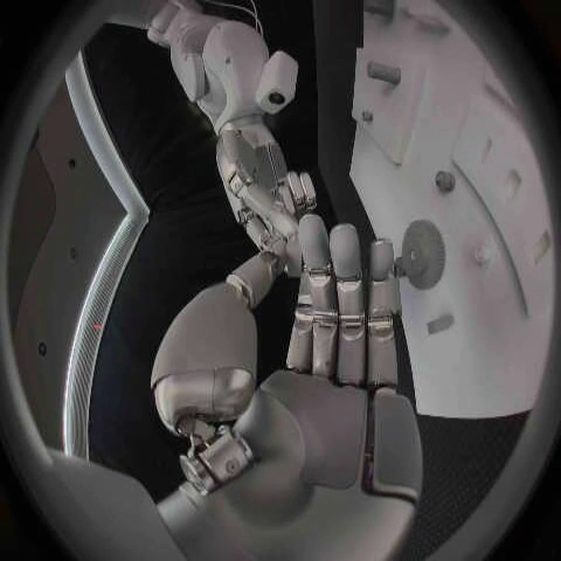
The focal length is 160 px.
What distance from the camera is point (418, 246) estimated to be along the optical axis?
13.1 cm

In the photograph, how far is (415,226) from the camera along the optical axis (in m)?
0.134

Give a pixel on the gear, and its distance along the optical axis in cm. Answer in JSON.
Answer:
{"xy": [421, 248], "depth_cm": 12.8}

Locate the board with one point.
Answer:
[491, 352]

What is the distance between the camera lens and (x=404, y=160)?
0.447ft

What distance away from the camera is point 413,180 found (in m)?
0.132

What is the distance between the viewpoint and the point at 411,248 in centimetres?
14.1
